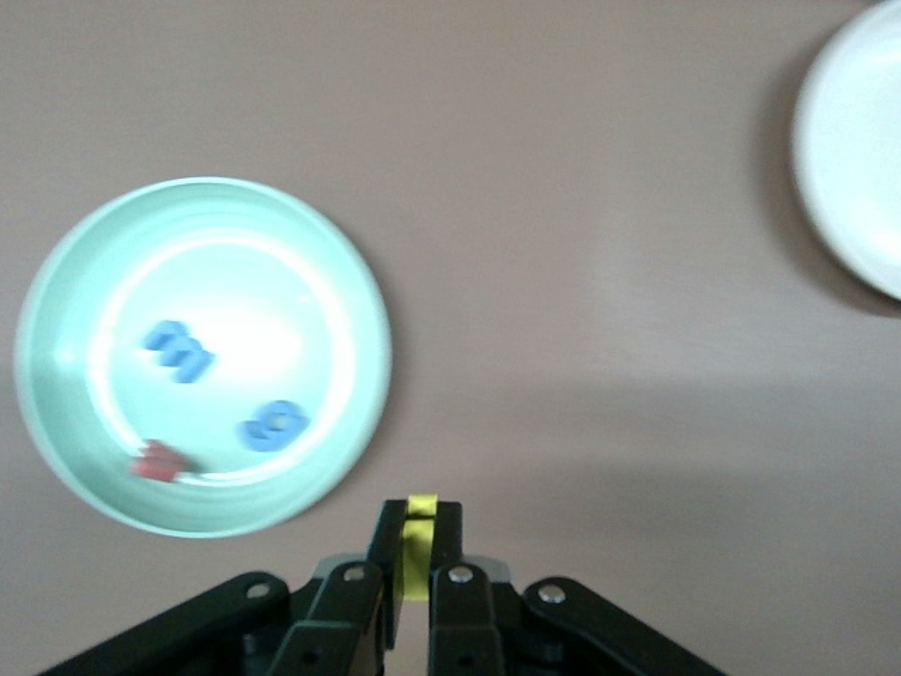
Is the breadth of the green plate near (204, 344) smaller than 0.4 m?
yep
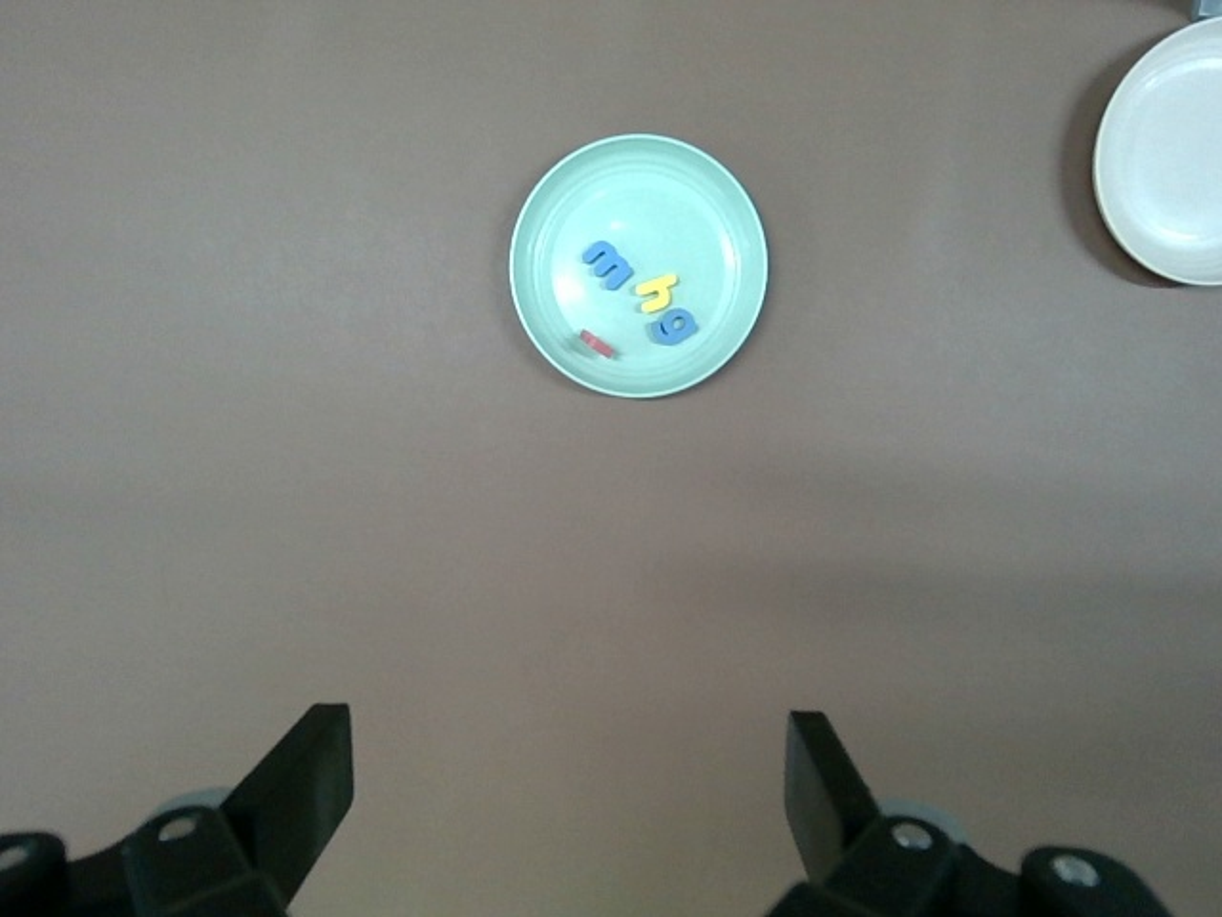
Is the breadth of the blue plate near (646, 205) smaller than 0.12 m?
nope
